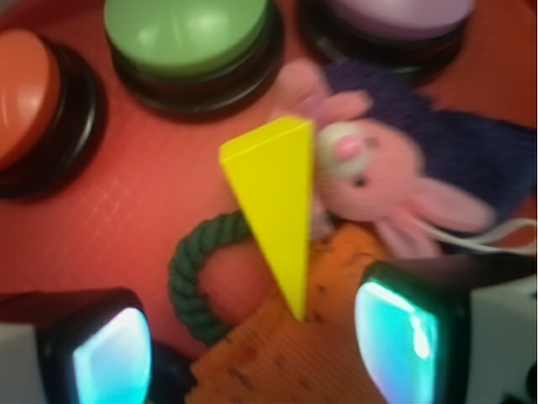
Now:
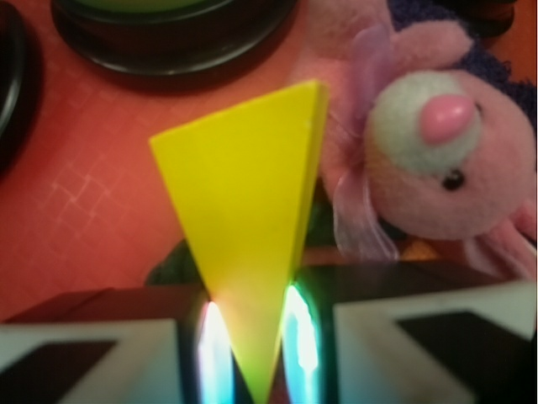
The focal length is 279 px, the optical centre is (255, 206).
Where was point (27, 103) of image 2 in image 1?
[95, 125]
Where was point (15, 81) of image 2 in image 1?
[91, 111]
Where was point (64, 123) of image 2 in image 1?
[121, 140]
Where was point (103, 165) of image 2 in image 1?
[149, 170]
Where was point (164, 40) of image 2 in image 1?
[192, 90]
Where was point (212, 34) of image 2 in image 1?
[223, 86]
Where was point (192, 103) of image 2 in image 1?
[209, 129]
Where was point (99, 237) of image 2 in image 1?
[145, 218]
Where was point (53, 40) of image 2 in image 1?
[111, 80]
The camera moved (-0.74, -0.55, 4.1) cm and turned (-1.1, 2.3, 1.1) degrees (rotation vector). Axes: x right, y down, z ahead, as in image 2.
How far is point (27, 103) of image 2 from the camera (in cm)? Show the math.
In image 1: (95, 125)
Lens distortion: too large to triangulate
Depth ≈ 8.4 cm
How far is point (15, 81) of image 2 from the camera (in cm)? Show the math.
In image 1: (91, 111)
Lens distortion: too large to triangulate
Depth ≈ 7.8 cm
